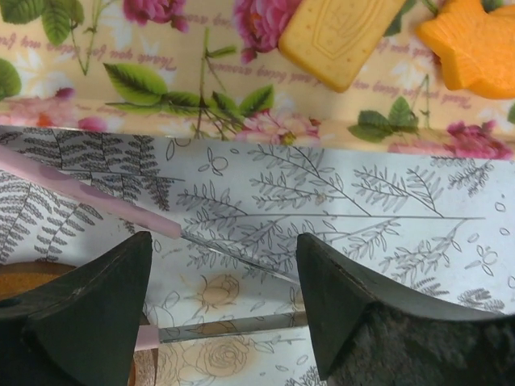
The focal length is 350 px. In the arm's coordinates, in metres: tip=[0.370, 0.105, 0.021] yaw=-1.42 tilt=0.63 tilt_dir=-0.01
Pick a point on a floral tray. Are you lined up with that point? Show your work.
Floral tray: pixel (168, 67)
Going straight down, the gripper lands at: (219, 226)
Offset right in the image ≈ -0.021 m
Offset up in the image ≈ 0.071 m
Image right, in the arm's axes = (cos(yaw), sin(yaw)) = (cos(-1.42), sin(-1.42)) = (0.150, -0.989)
Image up, in the arm's axes = (-sin(yaw), cos(yaw)) = (0.989, 0.150)
Move = offset right · image right + offset up · image up = -0.021 · (0.150, -0.989) + 0.071 · (0.989, 0.150) = (0.067, 0.031) m
Target = tip + move = (0.370, 0.105) + (0.067, 0.031) = (0.437, 0.136) m
Distance to move = √(0.067² + 0.031²) = 0.074 m
Lined up (within 0.02 m)? 0.074 ≥ 0.02, so no
